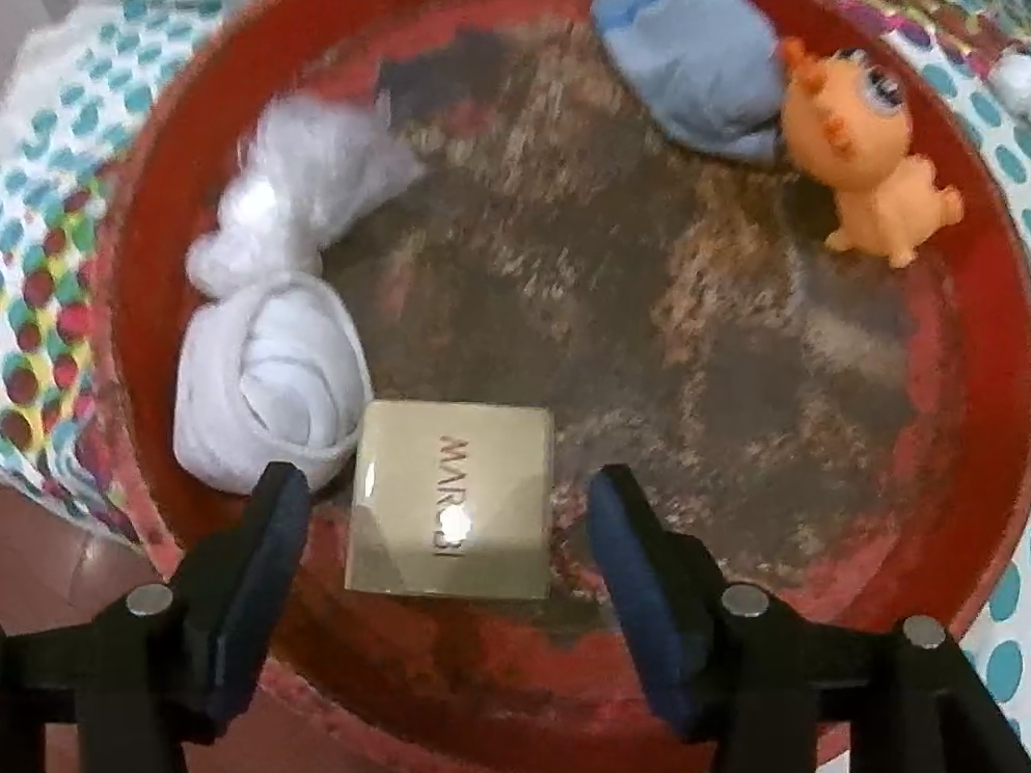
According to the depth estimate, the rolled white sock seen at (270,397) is 5.6in from the camera.
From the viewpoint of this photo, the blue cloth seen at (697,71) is 8.1in away.
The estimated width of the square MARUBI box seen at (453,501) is 1.7in.
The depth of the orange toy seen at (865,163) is 6.5in.
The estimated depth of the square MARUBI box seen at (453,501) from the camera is 5.2in.
